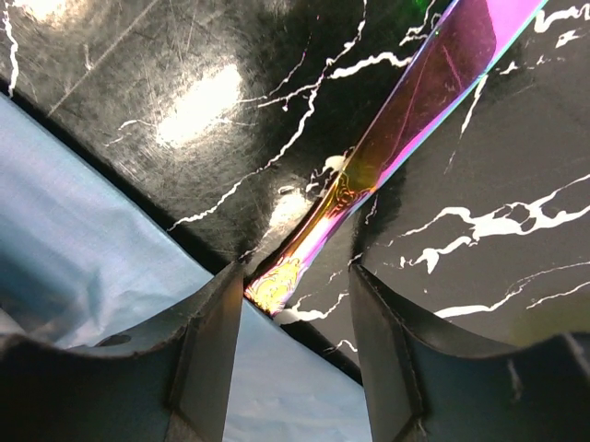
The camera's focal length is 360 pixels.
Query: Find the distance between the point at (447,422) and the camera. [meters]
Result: 0.059 m
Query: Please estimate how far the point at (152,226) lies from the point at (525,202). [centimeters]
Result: 13.6 cm
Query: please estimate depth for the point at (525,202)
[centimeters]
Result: 12.4 cm
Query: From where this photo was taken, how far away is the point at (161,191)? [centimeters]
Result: 13.5 cm
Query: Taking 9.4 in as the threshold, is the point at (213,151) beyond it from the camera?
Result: No
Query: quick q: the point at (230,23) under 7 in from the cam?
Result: Yes
